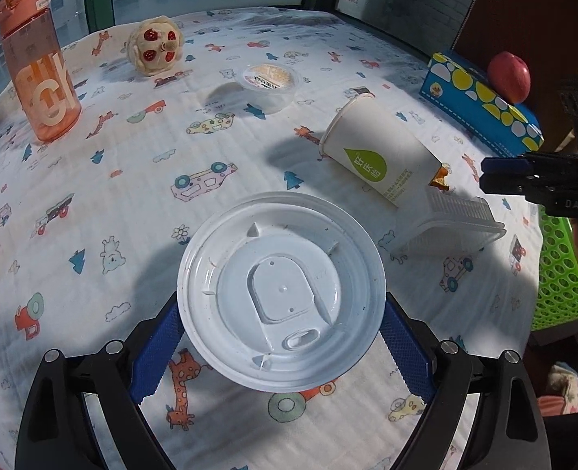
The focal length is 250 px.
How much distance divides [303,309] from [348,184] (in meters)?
0.127

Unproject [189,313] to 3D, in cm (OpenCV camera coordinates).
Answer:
(-4.2, 3.4, 9.8)

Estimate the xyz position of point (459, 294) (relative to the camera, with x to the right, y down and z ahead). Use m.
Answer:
(0.140, 0.050, 0.167)

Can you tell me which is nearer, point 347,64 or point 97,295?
point 97,295

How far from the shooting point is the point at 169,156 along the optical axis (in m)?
0.190

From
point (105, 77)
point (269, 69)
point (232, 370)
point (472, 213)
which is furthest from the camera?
point (105, 77)

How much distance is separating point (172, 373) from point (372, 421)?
0.124 m

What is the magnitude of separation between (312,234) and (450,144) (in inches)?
10.95

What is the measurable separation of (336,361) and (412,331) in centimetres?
3.5

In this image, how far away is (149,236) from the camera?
15.5 centimetres

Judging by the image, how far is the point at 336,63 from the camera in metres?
0.332

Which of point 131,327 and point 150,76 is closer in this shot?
point 131,327

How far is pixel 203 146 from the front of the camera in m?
0.201

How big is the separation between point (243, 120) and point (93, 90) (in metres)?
0.258

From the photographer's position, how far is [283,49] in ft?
1.102

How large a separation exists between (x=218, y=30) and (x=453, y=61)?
444 mm

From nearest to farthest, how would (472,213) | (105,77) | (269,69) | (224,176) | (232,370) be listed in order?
(232,370), (472,213), (224,176), (269,69), (105,77)

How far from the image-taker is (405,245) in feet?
0.570

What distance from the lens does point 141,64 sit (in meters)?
0.230

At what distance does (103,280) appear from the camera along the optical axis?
0.134 metres

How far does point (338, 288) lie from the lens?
117 millimetres

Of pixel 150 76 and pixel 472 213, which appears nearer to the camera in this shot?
pixel 472 213

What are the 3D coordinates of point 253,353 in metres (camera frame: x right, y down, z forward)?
(-0.015, 0.052, 0.099)
